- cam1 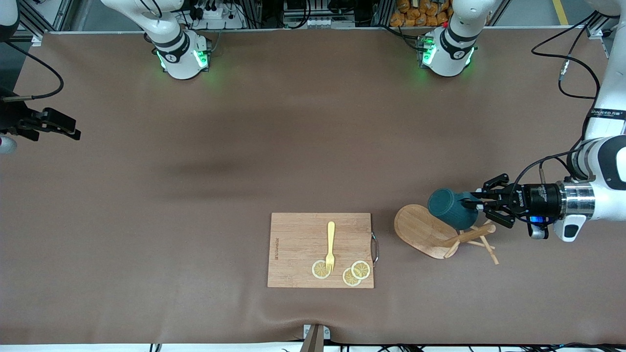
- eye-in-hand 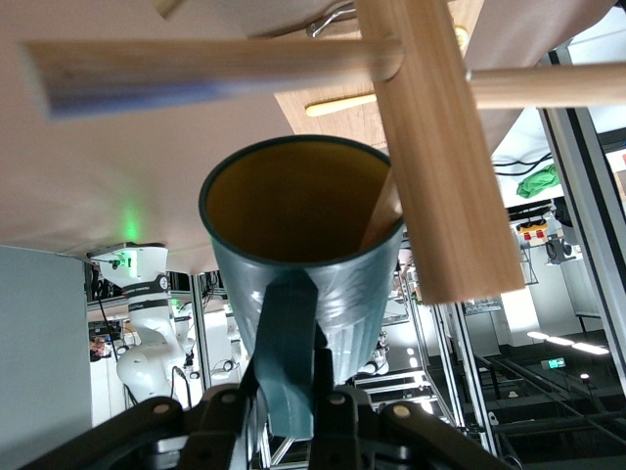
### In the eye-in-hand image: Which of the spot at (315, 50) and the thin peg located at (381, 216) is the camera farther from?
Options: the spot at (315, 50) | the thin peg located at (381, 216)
the thin peg located at (381, 216)

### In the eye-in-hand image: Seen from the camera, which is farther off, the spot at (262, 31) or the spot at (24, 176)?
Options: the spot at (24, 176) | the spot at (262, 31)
the spot at (24, 176)

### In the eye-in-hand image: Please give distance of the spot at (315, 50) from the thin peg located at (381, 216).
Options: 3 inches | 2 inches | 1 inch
3 inches

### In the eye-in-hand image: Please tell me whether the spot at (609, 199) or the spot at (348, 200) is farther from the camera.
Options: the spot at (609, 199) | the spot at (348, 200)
the spot at (609, 199)

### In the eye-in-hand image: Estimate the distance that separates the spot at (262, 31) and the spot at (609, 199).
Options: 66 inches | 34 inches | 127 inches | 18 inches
18 inches

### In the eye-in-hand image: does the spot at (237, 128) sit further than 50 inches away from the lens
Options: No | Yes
No

